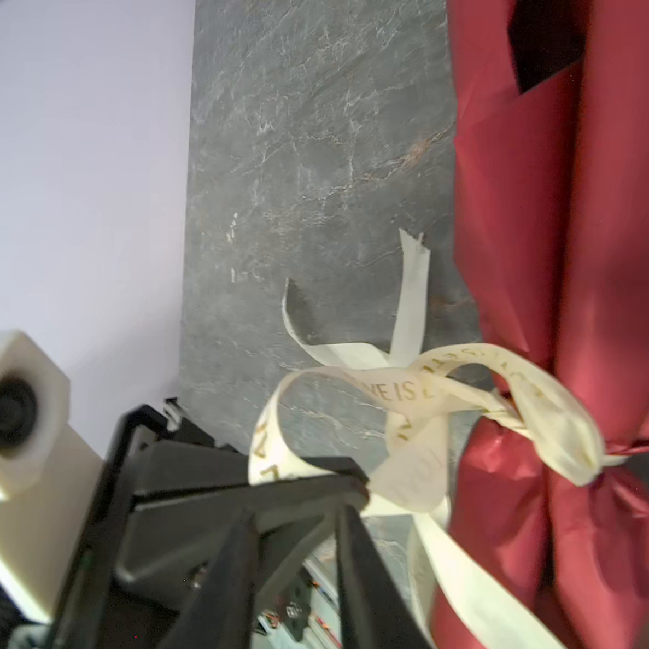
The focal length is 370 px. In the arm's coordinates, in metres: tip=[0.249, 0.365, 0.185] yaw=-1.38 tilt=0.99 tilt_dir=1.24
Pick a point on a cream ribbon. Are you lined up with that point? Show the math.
Cream ribbon: at (521, 634)
Where the gripper would land if it went straight down: (505, 426)
Error right in the image ≈ 0.016 m
Error up in the image ≈ -0.072 m
Image right, in the arm's axes = (cos(yaw), sin(yaw)) = (cos(-1.38), sin(-1.38)) = (0.190, -0.982)
Image up, in the arm's axes = (-sin(yaw), cos(yaw)) = (0.982, 0.190)
Move = error right * image right + error up * image up = 0.016 * (0.190, -0.982) + (-0.072) * (0.982, 0.190) = (-0.068, -0.029) m
Goal = tip + move = (0.249, 0.365) + (-0.068, -0.029) = (0.181, 0.336) m
Length of the move = sqrt((-0.068)^2 + (-0.029)^2) = 0.074 m
Lined up (within 0.02 m)? 0.074 >= 0.02, so no
